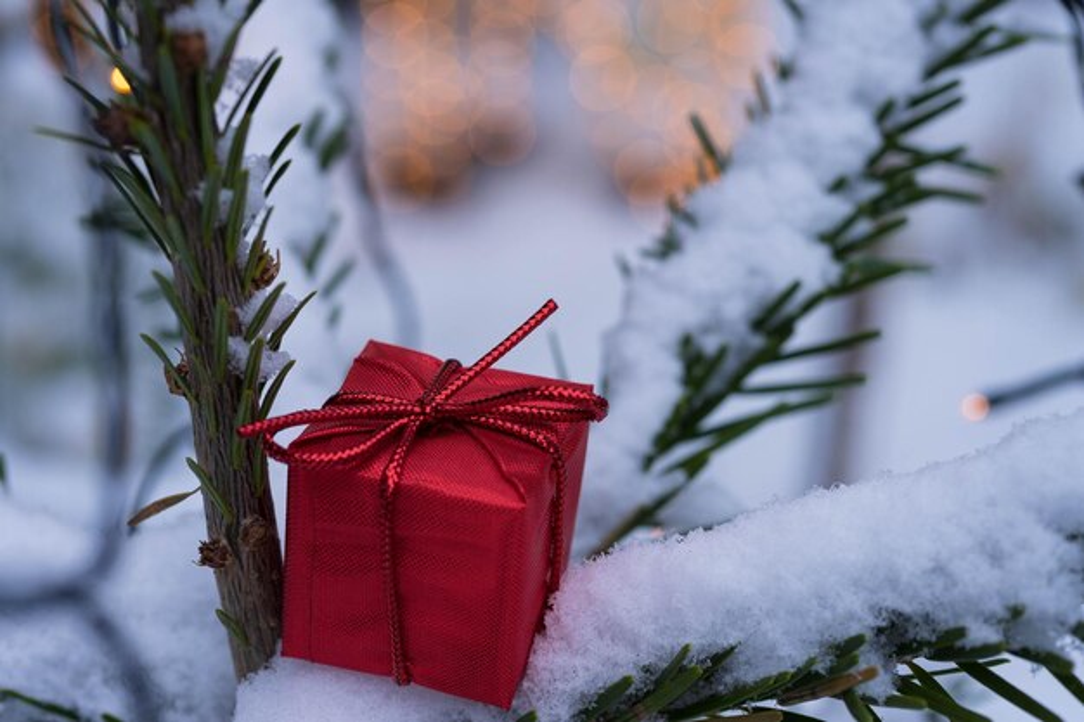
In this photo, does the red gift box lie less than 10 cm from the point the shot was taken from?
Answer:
No
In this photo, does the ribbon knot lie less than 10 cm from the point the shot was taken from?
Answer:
No
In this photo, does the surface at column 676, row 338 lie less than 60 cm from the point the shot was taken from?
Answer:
Yes
